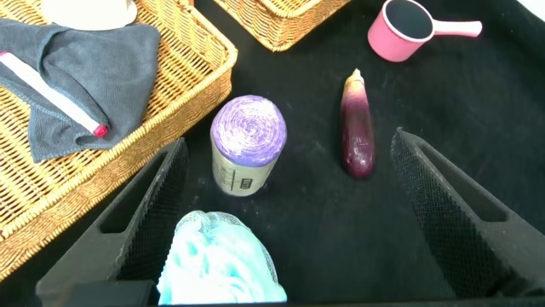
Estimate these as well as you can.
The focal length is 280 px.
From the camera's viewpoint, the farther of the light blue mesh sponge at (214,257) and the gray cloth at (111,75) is the gray cloth.
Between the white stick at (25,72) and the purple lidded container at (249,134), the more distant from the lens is the white stick.
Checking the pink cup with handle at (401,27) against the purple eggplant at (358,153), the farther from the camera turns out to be the pink cup with handle.
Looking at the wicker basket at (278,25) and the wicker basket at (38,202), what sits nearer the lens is the wicker basket at (38,202).
